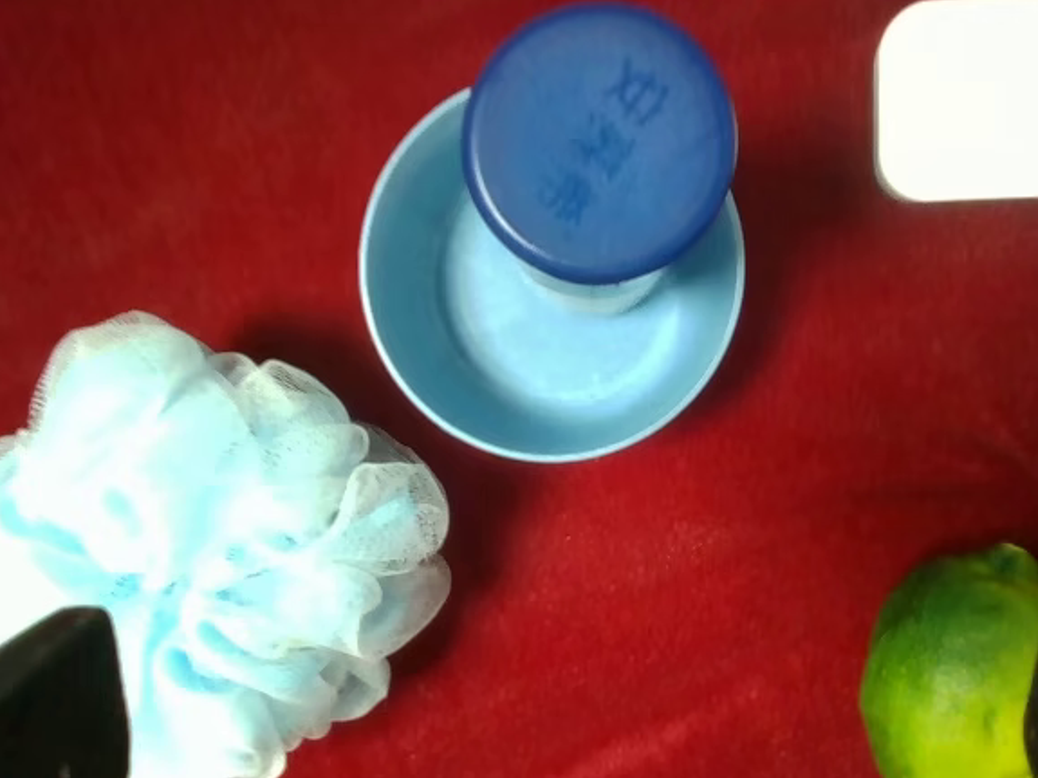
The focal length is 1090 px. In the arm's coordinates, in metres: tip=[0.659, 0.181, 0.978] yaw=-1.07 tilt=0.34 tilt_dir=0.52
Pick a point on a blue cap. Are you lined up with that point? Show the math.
Blue cap: pixel (598, 118)
Going straight down, the gripper lands at: (557, 462)
Error right in the image ≈ 0.006 m
Error up in the image ≈ 0.076 m
Image right, in the arm's axes = (cos(yaw), sin(yaw)) = (cos(-1.07), sin(-1.07)) = (0.480, -0.877)
Image up, in the arm's axes = (-sin(yaw), cos(yaw)) = (0.877, 0.480)
Move = error right × image right + error up × image up = 0.006 × (0.480, -0.877) + 0.076 × (0.877, 0.480) = (0.070, 0.031) m
Goal = tip + move = (0.659, 0.181) + (0.070, 0.031) = (0.729, 0.212) m
Distance to move = √(0.070² + 0.031²) = 0.077 m
Lined up (within 0.02 m)? 0.077 ≥ 0.02, so no
